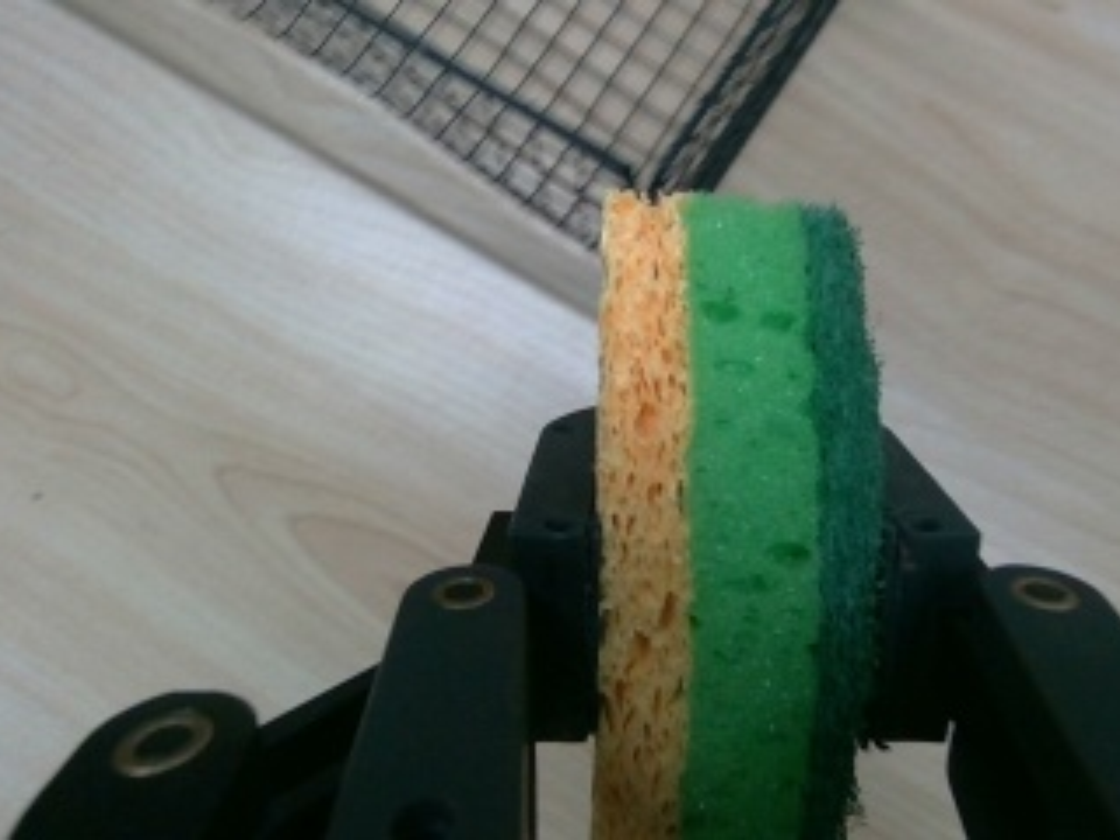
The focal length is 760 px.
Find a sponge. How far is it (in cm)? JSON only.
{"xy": [736, 411], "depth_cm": 7.3}
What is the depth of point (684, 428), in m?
0.073
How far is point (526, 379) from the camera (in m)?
0.239
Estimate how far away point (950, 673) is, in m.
0.074
